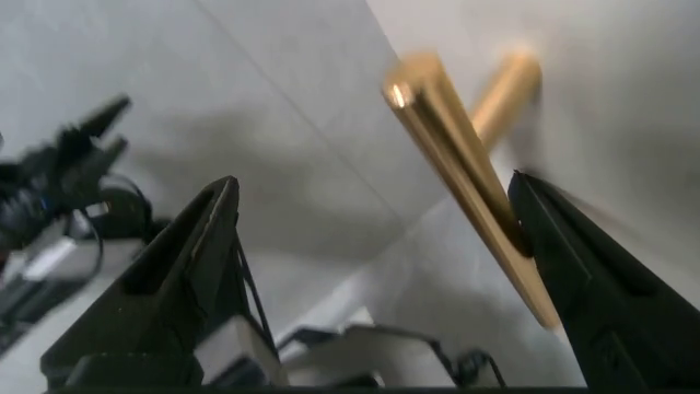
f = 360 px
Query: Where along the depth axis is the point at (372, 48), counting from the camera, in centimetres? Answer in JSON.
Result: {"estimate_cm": 53.1}
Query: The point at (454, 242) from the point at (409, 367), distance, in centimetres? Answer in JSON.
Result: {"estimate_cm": 38.1}
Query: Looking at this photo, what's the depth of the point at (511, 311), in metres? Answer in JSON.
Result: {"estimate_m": 0.703}
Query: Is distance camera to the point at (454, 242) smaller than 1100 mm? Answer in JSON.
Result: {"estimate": true}
